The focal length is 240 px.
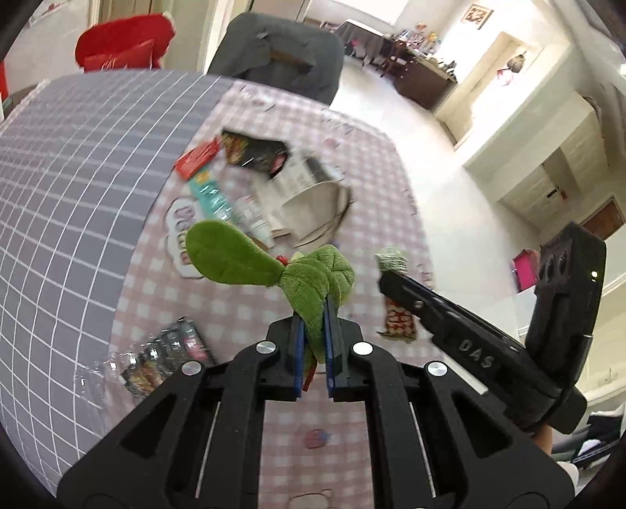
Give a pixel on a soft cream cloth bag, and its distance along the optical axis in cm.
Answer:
(313, 199), 26.7 cm

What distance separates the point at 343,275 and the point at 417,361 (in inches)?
7.93

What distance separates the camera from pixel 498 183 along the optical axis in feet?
8.227

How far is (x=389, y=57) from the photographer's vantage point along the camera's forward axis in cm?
301.1

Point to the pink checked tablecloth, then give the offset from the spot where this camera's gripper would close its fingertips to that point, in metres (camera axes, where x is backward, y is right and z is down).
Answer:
(243, 309), offset (-0.080, -0.065, 0.028)

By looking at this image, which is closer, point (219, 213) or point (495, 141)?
point (219, 213)

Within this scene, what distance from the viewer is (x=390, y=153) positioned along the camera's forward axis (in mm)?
439

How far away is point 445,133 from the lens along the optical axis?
286.3 centimetres

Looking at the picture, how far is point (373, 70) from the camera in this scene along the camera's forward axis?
324.0 centimetres

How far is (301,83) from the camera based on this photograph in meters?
0.836

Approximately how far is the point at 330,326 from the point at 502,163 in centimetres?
351.9

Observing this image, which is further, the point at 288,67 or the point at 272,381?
the point at 288,67

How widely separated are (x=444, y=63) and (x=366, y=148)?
4182mm

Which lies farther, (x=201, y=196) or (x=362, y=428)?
(x=201, y=196)

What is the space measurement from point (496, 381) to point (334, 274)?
99mm

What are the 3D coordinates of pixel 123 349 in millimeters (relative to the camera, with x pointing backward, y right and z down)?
(-147, -168, 95)

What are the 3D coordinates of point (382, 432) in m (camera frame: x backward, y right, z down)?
(-0.042, 0.016, 0.045)

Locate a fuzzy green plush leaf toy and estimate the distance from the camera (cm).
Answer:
(234, 255), 11.7 cm

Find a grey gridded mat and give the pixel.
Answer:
(78,176)

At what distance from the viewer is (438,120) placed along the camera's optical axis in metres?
3.076

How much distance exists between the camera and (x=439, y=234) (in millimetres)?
1565
